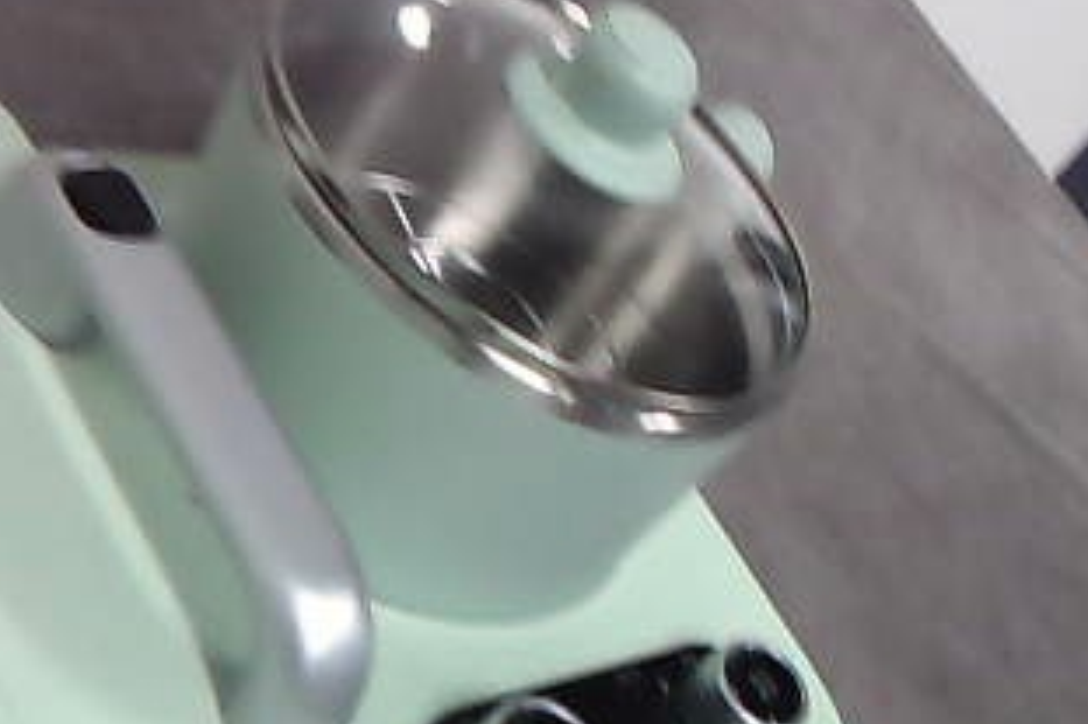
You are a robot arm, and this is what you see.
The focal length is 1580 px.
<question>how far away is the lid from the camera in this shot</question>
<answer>Roughly 383 mm</answer>
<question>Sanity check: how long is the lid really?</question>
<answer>Roughly 153 mm</answer>
